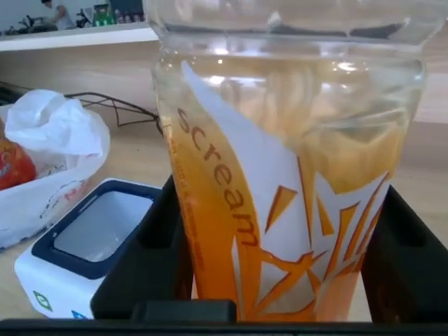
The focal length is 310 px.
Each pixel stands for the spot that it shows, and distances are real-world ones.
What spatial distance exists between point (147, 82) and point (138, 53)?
2.47 inches

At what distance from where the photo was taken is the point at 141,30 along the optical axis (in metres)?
0.493

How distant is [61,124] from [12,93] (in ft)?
2.057

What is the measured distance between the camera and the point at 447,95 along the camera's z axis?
15.62 inches

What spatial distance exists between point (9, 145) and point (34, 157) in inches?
2.06

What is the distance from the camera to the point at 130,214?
268mm

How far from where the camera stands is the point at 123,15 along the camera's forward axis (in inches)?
88.95

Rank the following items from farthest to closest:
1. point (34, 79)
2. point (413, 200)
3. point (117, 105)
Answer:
point (34, 79) > point (117, 105) > point (413, 200)

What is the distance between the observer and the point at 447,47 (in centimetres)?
36.6

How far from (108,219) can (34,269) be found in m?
0.060

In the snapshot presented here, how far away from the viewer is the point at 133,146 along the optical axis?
21.75 inches

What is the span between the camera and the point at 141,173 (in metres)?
0.466

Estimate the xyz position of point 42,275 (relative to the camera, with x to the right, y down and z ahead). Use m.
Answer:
(-0.129, 0.078, 0.232)

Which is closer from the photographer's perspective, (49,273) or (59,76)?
(49,273)

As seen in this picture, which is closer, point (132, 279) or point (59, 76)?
point (132, 279)

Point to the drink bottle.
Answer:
(279, 232)

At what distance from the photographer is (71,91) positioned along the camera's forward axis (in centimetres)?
82.5

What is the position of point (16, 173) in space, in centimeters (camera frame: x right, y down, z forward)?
(-30.2, 0.8, 47.7)
